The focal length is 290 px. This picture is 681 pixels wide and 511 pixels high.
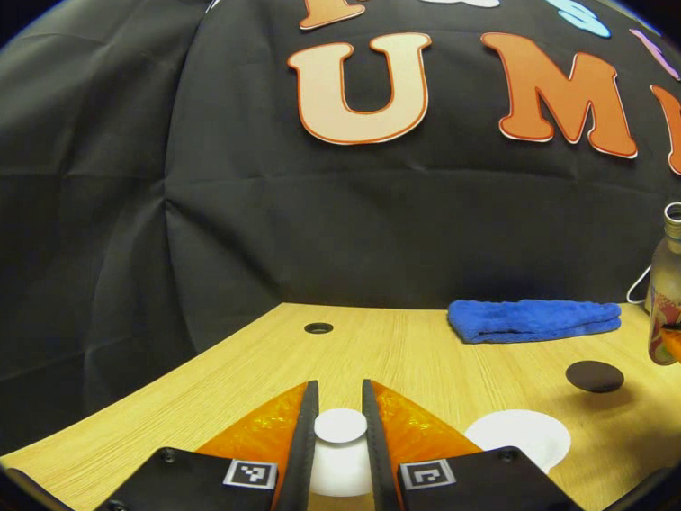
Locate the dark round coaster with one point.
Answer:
(595,375)

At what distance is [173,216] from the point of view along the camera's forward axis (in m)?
0.618

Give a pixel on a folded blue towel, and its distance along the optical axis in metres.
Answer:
(533,318), 0.443 metres

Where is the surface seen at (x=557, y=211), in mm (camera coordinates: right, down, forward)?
(459, -109, 478)

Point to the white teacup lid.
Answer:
[340, 460]

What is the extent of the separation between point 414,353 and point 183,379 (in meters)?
0.362

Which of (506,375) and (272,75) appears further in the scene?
(272,75)

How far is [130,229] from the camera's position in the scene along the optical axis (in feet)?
1.660

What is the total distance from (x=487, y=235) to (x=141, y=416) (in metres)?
0.678

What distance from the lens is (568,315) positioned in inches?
16.48

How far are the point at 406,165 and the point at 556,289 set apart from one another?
0.466 m

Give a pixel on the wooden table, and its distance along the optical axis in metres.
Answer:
[388, 356], 0.432 metres

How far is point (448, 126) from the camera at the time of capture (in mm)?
503

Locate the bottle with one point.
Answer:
(678, 281)

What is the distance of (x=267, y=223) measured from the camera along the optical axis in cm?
65.6

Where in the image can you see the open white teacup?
[517,438]

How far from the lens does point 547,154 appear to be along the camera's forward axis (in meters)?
0.451

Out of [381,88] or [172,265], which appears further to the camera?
[172,265]

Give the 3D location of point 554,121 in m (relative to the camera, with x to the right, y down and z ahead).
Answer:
(0.453, -0.327, 0.417)

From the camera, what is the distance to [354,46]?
503 mm

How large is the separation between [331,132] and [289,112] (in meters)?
0.124

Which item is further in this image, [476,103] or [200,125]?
[200,125]

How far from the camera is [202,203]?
0.625 m
